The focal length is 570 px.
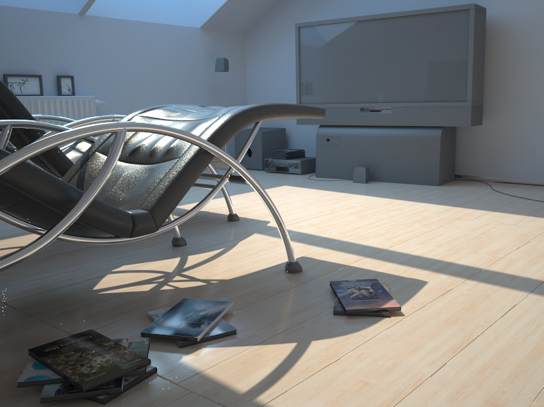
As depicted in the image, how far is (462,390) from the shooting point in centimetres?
141

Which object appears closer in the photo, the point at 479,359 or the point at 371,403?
the point at 371,403

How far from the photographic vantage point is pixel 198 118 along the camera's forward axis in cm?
235

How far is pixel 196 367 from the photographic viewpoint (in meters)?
1.58

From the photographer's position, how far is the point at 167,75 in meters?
5.75

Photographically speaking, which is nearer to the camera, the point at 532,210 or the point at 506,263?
the point at 506,263

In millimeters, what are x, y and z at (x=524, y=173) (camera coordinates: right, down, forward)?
(2103, -248, 4658)

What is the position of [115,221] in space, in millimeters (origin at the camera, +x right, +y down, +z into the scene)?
(-487, 55, 1793)

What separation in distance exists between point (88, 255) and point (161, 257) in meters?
0.37

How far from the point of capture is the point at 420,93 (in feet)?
15.4

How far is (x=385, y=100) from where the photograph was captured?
4.91 m

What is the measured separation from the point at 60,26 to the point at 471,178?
3790mm

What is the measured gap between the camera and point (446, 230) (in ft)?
10.2

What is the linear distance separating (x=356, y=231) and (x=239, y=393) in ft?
6.00

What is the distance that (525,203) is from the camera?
3824 mm

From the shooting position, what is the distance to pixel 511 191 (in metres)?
4.33

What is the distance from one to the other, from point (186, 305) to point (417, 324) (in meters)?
0.78

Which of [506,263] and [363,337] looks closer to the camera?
[363,337]

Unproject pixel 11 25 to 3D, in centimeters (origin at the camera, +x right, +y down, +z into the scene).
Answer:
(-207, -142, 457)

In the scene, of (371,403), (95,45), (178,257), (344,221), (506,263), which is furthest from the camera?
(95,45)

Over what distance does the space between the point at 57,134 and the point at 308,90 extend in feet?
13.1

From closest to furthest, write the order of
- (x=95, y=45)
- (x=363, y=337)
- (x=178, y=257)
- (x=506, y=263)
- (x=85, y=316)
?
(x=363, y=337) → (x=85, y=316) → (x=506, y=263) → (x=178, y=257) → (x=95, y=45)

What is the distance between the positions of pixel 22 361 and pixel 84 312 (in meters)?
0.38
